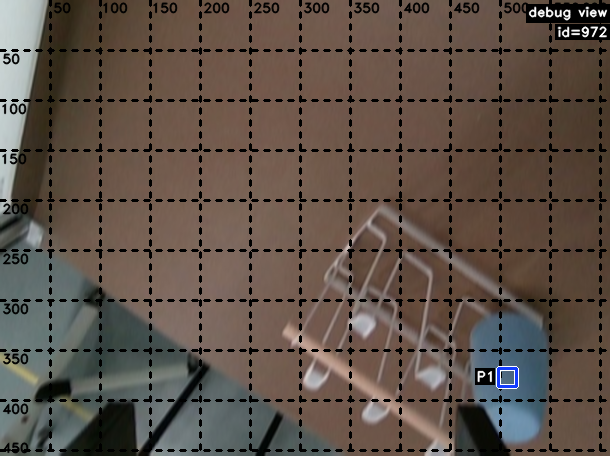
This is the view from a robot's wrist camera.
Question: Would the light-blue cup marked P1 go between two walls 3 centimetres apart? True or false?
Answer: false

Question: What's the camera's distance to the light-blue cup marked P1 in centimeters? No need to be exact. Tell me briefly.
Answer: Maybe 51 centimetres.

